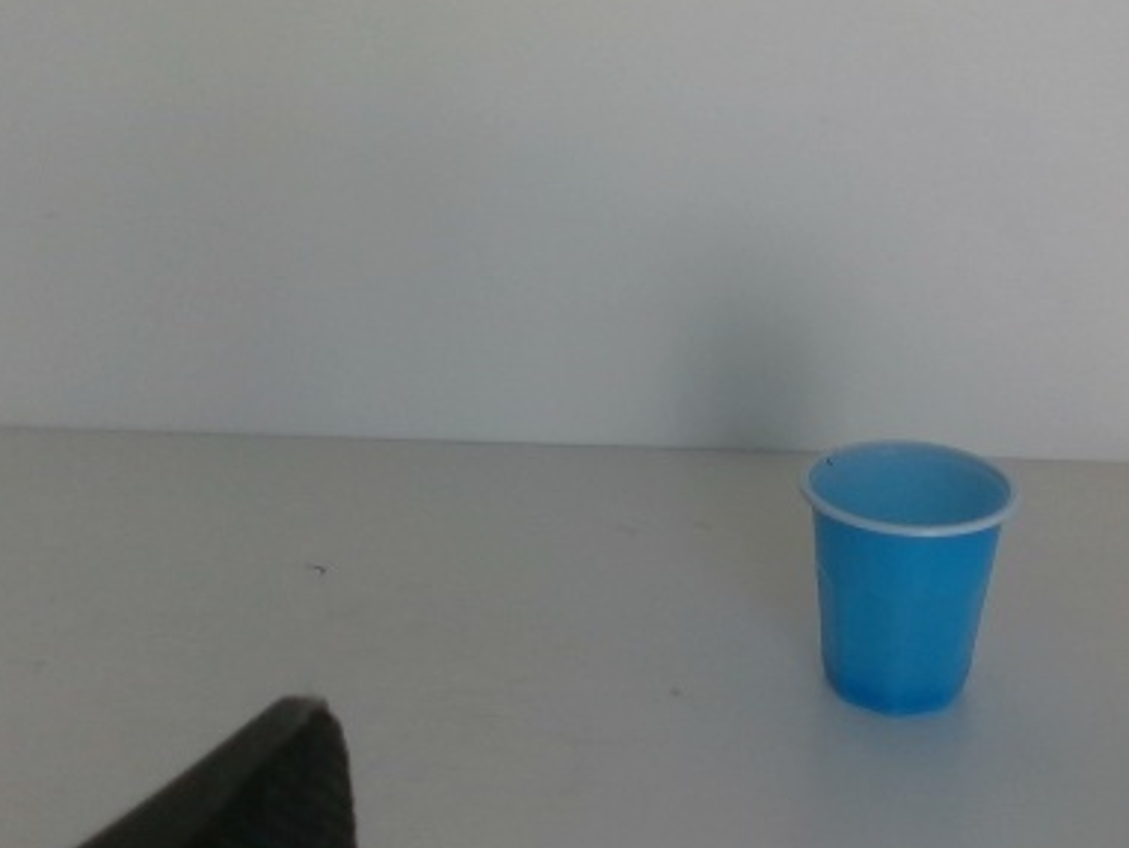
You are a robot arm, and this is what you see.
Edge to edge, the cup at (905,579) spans 5.7 cm.
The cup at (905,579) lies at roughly 42.8 cm from the camera.
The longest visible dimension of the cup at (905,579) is 9.6 cm.
